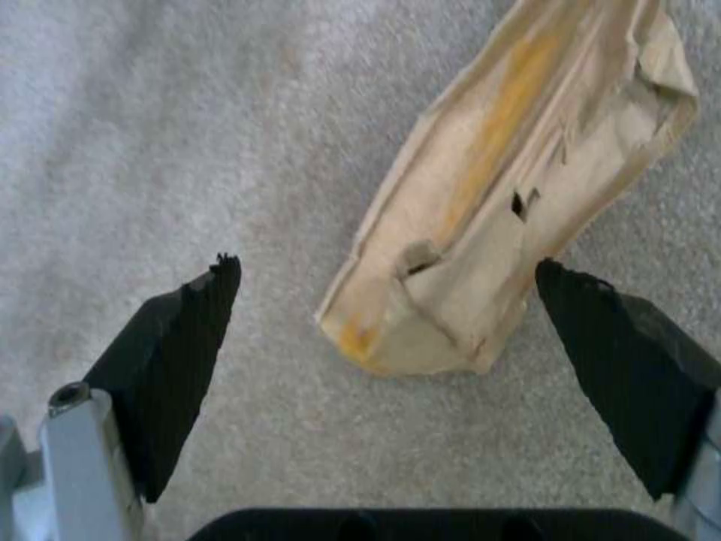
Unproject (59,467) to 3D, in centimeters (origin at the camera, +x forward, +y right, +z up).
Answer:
(6.1, -5.1, -2.5)

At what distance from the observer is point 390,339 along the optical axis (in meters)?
0.18

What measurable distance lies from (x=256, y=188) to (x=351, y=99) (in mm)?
73

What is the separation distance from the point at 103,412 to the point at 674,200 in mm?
234

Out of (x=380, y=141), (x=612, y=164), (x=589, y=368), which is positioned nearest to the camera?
(x=589, y=368)

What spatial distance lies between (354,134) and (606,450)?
0.18 meters

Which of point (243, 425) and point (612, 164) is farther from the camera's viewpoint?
point (243, 425)

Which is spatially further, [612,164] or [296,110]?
[296,110]

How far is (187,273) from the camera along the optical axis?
24.4cm

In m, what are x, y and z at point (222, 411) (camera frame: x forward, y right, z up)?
(0.235, -0.089, -0.067)

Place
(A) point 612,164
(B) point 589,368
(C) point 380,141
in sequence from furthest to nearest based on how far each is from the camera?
(C) point 380,141, (A) point 612,164, (B) point 589,368

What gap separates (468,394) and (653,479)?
0.12 metres

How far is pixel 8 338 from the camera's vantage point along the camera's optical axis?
0.29 m

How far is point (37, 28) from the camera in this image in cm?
28.4

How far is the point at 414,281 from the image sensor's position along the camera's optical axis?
171 millimetres

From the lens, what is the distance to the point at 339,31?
0.22 m

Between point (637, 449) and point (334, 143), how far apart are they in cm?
18.2

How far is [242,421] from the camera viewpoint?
23.3cm

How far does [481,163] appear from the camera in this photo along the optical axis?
167 mm

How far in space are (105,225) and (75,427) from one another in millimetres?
245

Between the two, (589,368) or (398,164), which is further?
(398,164)

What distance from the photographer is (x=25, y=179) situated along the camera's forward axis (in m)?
0.28

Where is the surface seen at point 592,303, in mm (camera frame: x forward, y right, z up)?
(98, 62, -6)
